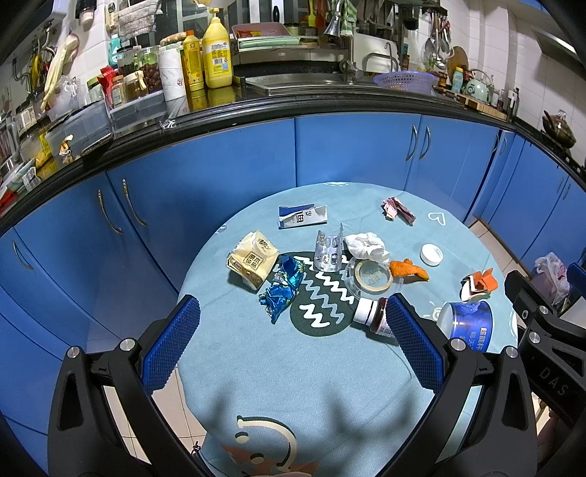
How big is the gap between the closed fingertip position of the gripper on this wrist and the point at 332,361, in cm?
15.2

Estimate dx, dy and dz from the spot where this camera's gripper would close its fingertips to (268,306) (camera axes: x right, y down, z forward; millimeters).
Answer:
(-30, 55, 151)

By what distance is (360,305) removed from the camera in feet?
0.79

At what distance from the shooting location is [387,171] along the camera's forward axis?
1.877ft

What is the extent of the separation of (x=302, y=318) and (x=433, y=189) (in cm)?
76.0

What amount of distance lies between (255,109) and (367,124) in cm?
25.6

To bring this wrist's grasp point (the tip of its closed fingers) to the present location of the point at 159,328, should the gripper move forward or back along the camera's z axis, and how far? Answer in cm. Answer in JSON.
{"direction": "back", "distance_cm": 5.5}

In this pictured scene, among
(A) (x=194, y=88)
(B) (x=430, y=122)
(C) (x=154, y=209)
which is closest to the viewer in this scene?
(C) (x=154, y=209)

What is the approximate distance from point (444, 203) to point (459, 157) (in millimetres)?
241

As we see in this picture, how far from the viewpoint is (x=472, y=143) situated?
2.099ft

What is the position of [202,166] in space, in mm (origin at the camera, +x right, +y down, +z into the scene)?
(-165, -129, 381)

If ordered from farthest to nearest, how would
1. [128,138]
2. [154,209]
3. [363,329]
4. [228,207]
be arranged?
[228,207] > [154,209] > [128,138] > [363,329]

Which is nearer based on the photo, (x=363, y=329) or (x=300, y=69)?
(x=363, y=329)

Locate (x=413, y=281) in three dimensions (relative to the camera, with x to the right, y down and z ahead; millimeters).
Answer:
(181, 67, 298)

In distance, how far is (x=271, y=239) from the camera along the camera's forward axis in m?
0.37

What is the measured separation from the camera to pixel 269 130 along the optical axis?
385 mm

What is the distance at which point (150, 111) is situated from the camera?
1.541 feet

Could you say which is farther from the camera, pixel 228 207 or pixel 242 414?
pixel 228 207

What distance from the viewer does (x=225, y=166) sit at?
0.40 meters

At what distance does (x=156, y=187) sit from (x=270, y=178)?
9.17 inches

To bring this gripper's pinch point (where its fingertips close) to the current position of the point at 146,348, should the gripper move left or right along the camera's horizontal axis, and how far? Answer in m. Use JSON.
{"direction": "left", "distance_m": 0.054}

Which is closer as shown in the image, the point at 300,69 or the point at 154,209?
the point at 154,209

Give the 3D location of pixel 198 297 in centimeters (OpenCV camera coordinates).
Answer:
(-13.2, 8.6, 29.4)

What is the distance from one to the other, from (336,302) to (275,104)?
34.4 centimetres

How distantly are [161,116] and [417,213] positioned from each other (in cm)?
55.5

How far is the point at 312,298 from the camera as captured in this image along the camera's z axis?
11.41 inches

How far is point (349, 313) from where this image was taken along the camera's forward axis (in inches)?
10.69
